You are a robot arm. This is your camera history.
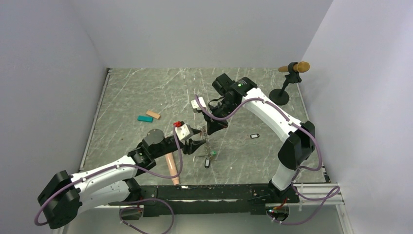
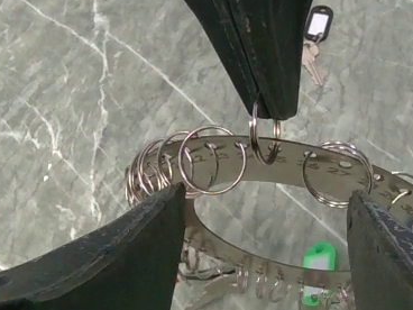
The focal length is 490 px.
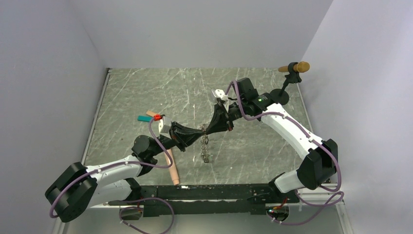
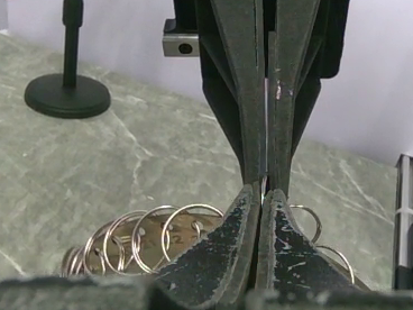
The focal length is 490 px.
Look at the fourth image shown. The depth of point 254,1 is 0.156 m.
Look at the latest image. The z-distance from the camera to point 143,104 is 0.735 m.
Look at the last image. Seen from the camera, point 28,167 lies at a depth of 0.570 m.
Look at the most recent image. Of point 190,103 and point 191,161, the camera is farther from point 190,103.
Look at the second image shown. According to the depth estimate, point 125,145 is 0.399 m from the camera.
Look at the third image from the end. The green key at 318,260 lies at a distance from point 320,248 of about 0.010 m.
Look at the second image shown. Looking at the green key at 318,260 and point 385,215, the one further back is the green key at 318,260.
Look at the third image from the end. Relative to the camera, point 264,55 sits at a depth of 0.126 m.
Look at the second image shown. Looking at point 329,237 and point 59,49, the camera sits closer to point 329,237.
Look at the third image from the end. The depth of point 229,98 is 0.407 m.
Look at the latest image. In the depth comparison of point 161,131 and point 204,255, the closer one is point 204,255.
